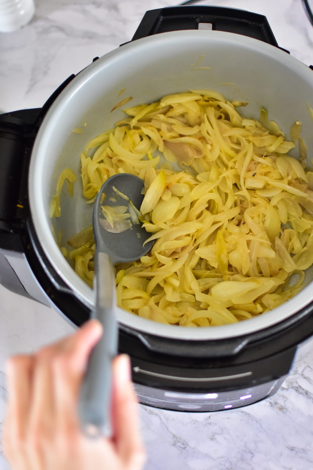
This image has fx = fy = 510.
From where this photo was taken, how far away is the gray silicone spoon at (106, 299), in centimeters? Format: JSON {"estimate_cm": 44.4}
